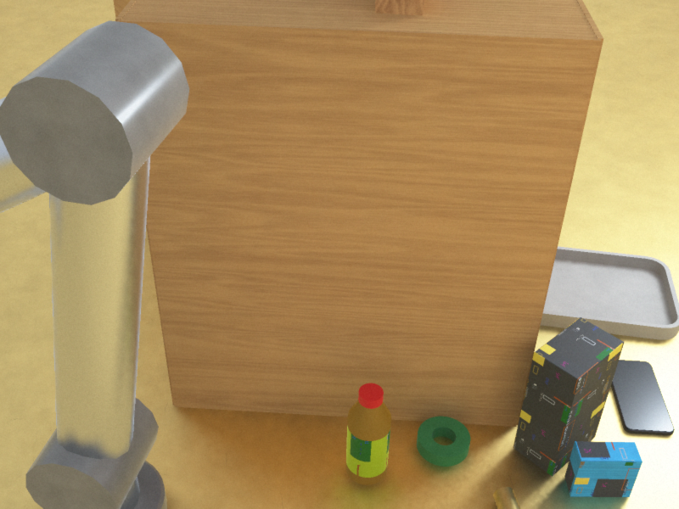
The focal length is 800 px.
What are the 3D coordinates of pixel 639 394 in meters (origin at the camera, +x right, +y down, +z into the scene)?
(0.432, 0.202, 1.154)

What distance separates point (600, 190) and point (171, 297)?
980 mm

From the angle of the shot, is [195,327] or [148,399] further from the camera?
[148,399]

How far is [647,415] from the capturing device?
3.681 ft

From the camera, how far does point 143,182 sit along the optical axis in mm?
672

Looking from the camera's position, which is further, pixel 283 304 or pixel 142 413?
pixel 283 304

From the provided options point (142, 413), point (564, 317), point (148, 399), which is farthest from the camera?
point (564, 317)

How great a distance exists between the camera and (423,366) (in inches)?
41.52

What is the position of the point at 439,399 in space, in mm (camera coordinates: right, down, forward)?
(136, 198, 1089)

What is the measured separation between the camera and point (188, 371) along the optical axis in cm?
108.6

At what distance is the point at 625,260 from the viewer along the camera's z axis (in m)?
1.404

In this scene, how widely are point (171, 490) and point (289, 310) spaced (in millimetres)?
273

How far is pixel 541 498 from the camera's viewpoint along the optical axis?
1016mm

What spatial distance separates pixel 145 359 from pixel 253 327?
0.847 ft

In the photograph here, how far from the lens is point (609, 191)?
1.622 m

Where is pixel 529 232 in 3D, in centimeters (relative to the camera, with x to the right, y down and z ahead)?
(21.8, -2.5, 92.0)

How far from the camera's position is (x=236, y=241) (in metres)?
0.952

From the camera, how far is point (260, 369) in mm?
1075

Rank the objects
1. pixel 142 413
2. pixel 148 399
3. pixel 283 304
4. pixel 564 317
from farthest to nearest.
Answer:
1. pixel 564 317
2. pixel 148 399
3. pixel 283 304
4. pixel 142 413

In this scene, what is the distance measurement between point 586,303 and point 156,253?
730 millimetres

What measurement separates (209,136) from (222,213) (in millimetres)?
100

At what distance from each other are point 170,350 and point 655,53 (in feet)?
5.703

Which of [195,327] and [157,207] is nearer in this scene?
[157,207]
